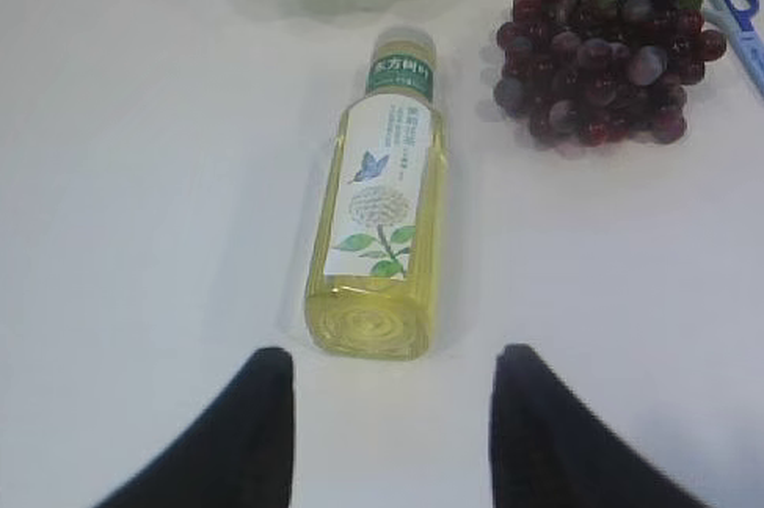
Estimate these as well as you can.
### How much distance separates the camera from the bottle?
Approximately 37.1 centimetres

